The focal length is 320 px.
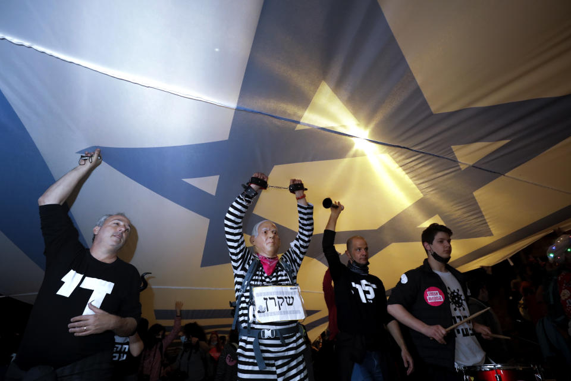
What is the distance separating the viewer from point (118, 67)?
6.47 feet

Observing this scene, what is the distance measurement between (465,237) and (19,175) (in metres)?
5.05

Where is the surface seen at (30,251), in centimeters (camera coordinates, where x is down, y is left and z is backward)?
(67, 278, -348)

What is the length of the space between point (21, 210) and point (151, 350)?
2.49 meters

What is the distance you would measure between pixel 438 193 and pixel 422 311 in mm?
1421

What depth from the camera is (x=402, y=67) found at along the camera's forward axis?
2.06 m

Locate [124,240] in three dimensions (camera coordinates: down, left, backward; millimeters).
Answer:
(352, 1126, -2230)

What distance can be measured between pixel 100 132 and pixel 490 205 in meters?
4.05

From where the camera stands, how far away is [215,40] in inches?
73.5

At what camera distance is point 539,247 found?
252 inches

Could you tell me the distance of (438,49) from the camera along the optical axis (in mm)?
1965

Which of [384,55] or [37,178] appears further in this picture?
[37,178]

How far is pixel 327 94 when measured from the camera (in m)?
2.26

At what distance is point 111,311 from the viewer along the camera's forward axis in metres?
1.98

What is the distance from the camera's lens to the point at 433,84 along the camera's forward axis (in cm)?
218

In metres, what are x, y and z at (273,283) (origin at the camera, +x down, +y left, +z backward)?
(0.67, 0.09, -2.31)

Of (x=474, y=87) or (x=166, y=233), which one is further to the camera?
(x=166, y=233)

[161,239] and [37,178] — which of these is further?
[161,239]

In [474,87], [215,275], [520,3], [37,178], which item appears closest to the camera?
[520,3]

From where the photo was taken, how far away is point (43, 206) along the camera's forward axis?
207 cm

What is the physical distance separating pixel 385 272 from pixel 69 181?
445 cm

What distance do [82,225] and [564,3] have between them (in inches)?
164

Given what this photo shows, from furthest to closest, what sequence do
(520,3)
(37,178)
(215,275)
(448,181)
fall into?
(215,275)
(448,181)
(37,178)
(520,3)
